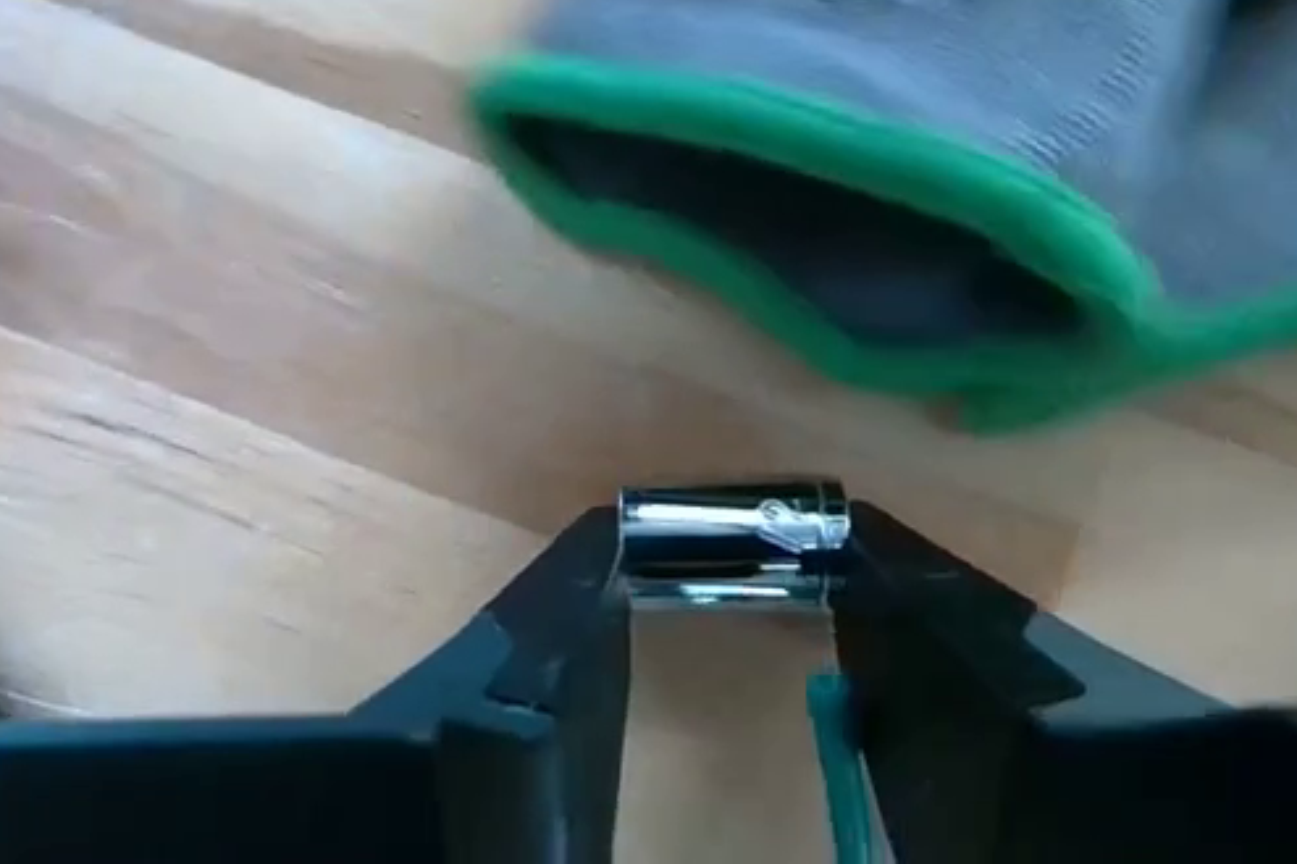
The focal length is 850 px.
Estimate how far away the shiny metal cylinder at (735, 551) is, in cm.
10.4
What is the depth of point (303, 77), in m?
0.114
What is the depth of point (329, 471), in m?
0.111
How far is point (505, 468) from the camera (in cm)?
11.1
